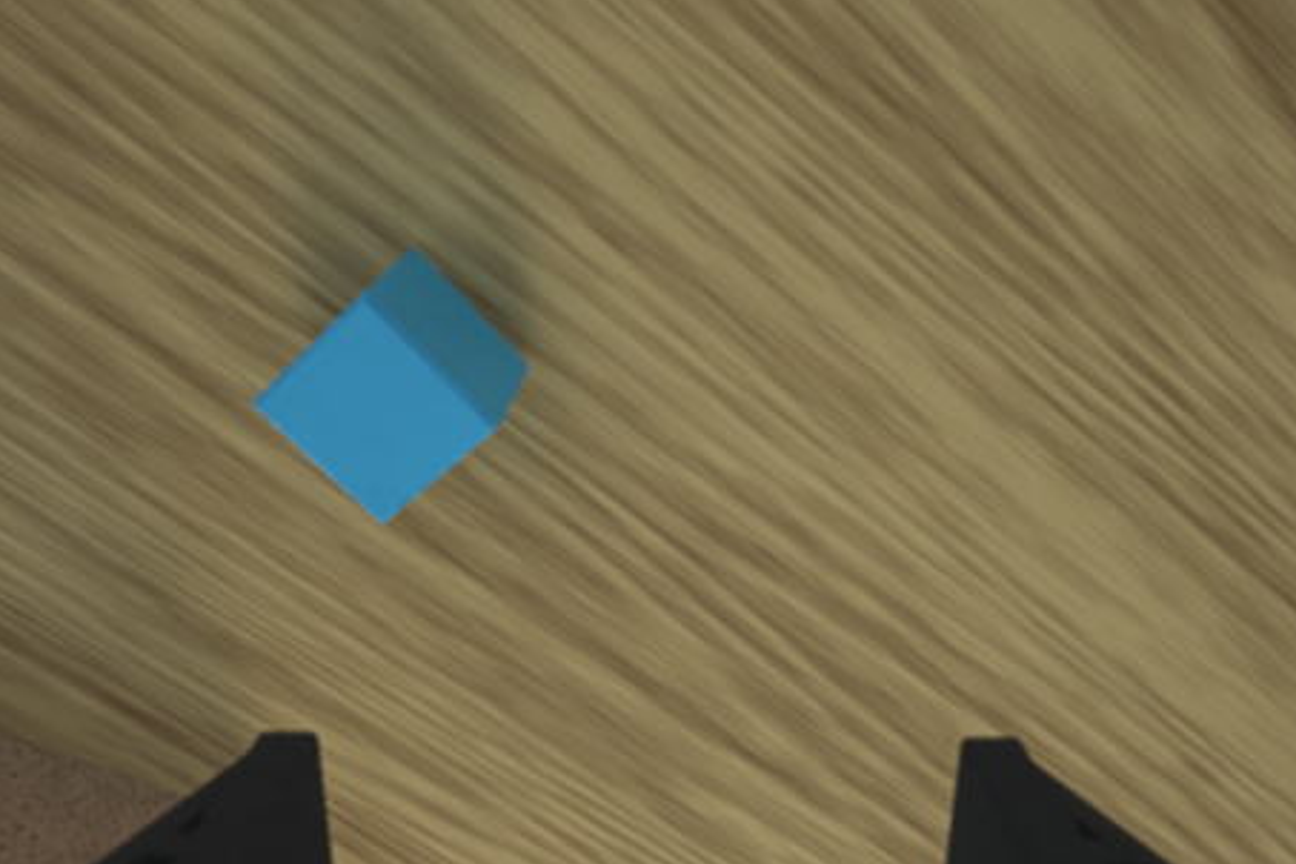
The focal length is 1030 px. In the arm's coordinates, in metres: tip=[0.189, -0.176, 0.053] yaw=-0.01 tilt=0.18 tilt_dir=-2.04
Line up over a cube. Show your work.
Cube: at (396, 387)
Spot straight below the gripper: (687, 399)
Offset right in the picture ≈ -0.053 m
Offset up in the picture ≈ 0.014 m
Picture right, in the arm's axes = (cos(yaw), sin(yaw)) = (cos(-0.01), sin(-0.01)) = (1.000, -0.010)
Picture up, in the arm's axes = (-sin(yaw), cos(yaw)) = (0.010, 1.000)
Move = offset right × picture right + offset up × picture up = -0.053 × (1.000, -0.010) + 0.014 × (0.010, 1.000) = (-0.053, 0.015) m
Target = tip + move = (0.189, -0.176) + (-0.053, 0.015) = (0.136, -0.161) m
Length of the move = √((-0.053)² + 0.015²) = 0.055 m
Already lined up (within 0.02 m)? 0.055 ≥ 0.02, so no
